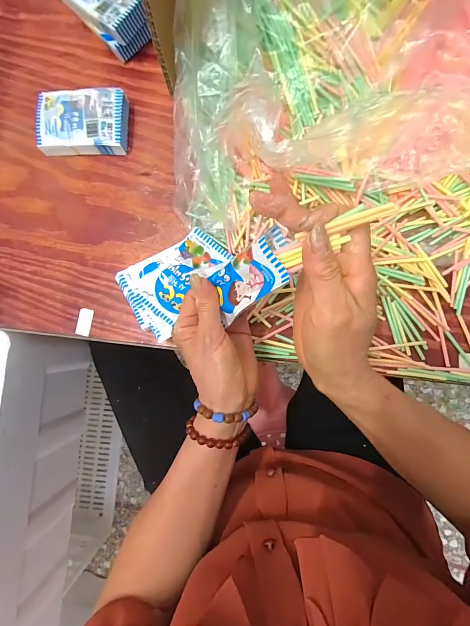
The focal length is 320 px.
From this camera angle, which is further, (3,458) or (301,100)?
(3,458)

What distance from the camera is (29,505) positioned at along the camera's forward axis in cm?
45.4

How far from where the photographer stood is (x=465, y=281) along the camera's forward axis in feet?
1.147

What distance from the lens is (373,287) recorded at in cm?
20.9

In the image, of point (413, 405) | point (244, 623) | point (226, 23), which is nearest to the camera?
point (244, 623)

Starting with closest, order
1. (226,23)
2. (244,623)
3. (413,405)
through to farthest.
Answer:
1. (244,623)
2. (413,405)
3. (226,23)

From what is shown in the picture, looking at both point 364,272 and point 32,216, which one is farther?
point 32,216

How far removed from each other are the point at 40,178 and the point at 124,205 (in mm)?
119

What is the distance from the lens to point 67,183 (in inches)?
15.97

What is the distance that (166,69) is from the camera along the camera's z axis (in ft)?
1.075

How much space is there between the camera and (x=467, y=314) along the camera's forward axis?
1.165 feet

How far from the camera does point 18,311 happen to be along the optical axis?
397 millimetres

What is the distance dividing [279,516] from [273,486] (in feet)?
0.096

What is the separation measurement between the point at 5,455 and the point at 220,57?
51.5 cm

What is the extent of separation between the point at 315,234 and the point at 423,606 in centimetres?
23.5

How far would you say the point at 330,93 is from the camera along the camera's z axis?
33.1cm

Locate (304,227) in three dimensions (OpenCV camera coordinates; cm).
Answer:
(4.4, -5.4, 20.3)

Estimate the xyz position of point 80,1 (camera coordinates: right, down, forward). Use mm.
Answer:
(-177, -358, 369)

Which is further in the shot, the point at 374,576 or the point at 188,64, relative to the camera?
the point at 188,64

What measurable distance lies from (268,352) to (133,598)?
253 millimetres

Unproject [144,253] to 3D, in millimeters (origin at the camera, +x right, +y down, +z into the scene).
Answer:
(-110, -73, 391)

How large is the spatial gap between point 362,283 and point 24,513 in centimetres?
53.1

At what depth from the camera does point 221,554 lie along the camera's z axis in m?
0.280
